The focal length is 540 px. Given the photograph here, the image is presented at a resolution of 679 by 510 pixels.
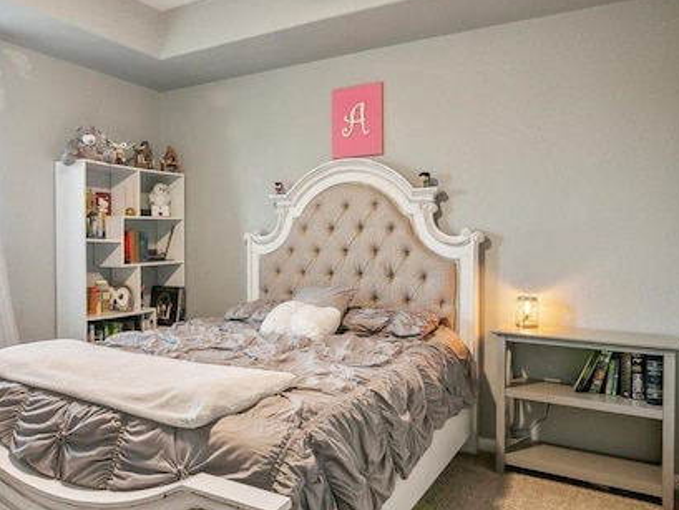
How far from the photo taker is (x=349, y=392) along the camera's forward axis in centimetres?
172

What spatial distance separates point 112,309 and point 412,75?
243 cm

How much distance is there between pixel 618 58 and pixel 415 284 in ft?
4.90

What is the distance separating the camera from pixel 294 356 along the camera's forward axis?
221 centimetres

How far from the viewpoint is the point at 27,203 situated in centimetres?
316

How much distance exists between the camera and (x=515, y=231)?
2.99 meters

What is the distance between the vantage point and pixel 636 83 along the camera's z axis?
2.73 m

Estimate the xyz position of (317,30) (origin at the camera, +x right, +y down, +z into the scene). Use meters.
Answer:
(-0.13, -1.25, 3.01)

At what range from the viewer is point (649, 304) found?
273 cm

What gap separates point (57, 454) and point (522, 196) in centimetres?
248

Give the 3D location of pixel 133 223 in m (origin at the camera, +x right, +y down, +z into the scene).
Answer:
(-1.54, -0.23, 3.88)

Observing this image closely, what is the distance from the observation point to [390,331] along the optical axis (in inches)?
109

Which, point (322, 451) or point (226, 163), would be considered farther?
point (226, 163)

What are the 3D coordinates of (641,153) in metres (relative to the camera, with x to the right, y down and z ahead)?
(1.44, -0.49, 2.73)

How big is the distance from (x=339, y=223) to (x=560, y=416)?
1.59m

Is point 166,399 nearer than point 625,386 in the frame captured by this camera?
Yes

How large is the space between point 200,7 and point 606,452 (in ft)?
11.0

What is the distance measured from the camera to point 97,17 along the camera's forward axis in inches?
116

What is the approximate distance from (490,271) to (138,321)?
235 cm

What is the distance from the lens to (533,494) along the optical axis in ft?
8.31

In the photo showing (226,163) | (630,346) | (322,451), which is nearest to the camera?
(322,451)

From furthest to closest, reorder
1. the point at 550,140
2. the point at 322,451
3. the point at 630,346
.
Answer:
1. the point at 550,140
2. the point at 630,346
3. the point at 322,451

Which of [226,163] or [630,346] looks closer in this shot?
[630,346]
